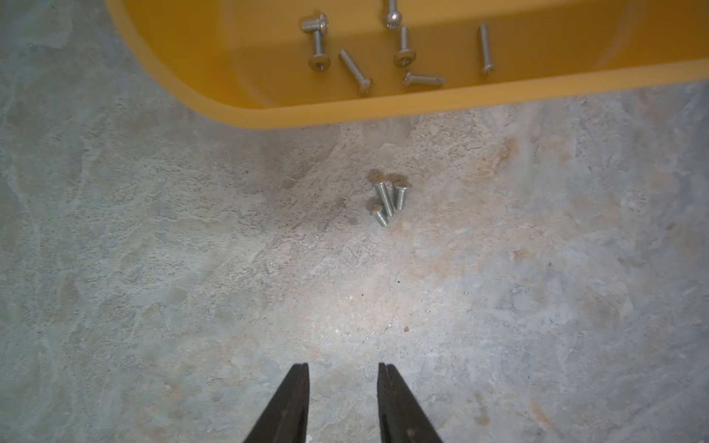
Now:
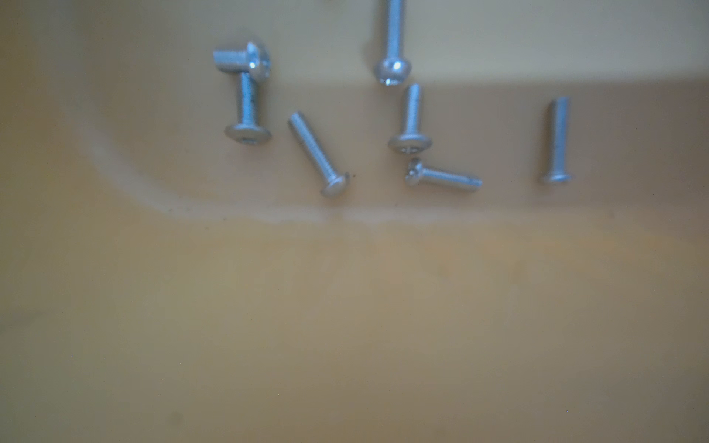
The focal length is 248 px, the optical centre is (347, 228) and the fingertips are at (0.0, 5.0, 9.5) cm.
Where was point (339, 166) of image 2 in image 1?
[366, 76]
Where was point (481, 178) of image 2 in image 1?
[444, 77]
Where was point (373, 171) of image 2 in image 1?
[385, 79]
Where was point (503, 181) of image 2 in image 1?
[455, 73]
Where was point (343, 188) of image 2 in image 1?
[369, 86]
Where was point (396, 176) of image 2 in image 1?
[398, 81]
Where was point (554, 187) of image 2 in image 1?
[487, 74]
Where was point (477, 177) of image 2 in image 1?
[441, 77]
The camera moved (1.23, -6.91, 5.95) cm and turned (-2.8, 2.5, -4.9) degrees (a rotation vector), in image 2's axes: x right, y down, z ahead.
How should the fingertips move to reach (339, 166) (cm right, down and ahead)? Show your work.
Same point in image 1: (366, 76)
Lens distortion: small, but non-square pixels can throw off triangulation
Estimated depth ≈ 7.6 cm
Right of the camera = (x - centre x) × depth / focal length = (339 - 347) × 7.6 / 248 = -0.2 cm
Down from the camera = (y - centre y) × depth / focal length = (166 - 228) × 7.6 / 248 = -1.9 cm
Offset = (right, down, depth) - fingertips = (-0.2, -1.9, 7.6) - (0.0, 5.0, 9.5) = (-0.2, -6.9, -1.9) cm
Is that point where the fingertips would close? no
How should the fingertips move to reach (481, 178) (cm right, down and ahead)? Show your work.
Same point in image 1: (444, 77)
Lens distortion: small, but non-square pixels can throw off triangulation
Estimated depth ≈ 7.7 cm
Right of the camera = (x - centre x) × depth / focal length = (481 - 347) × 7.7 / 248 = 4.2 cm
Down from the camera = (y - centre y) × depth / focal length = (178 - 228) × 7.7 / 248 = -1.6 cm
Offset = (right, down, depth) - fingertips = (4.2, -1.6, 7.7) - (0.0, 5.0, 9.5) = (4.2, -6.6, -1.8) cm
Is that point where the fingertips would close? no
